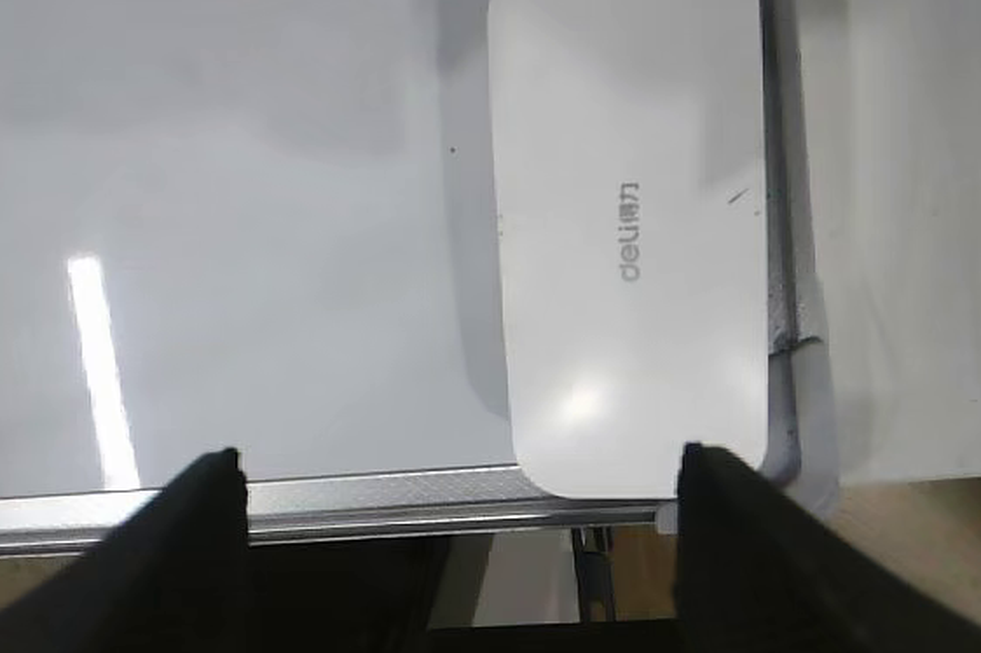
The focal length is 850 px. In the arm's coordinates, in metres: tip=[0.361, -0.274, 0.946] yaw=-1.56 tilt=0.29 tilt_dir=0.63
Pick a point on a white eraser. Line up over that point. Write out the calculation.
White eraser: at (631, 219)
Where the gripper would land: (514, 350)
Gap right in the picture ≈ 0.028 m
Gap up in the picture ≈ 0.033 m
Picture right, in the arm's axes = (cos(yaw), sin(yaw)) = (cos(-1.56), sin(-1.56)) = (0.011, -1.000)
Picture up, in the arm's axes = (-sin(yaw), cos(yaw)) = (1.000, 0.011)
Move = gap right · picture right + gap up · picture up = 0.028 · (0.011, -1.000) + 0.033 · (1.000, 0.011) = (0.033, -0.028) m
New position = tip + move = (0.361, -0.274) + (0.033, -0.028) = (0.394, -0.302) m
Distance to move = √(0.033² + (-0.028)²) = 0.043 m
Lined up to begin with (within 0.02 m)? 0.043 ≥ 0.02, so no
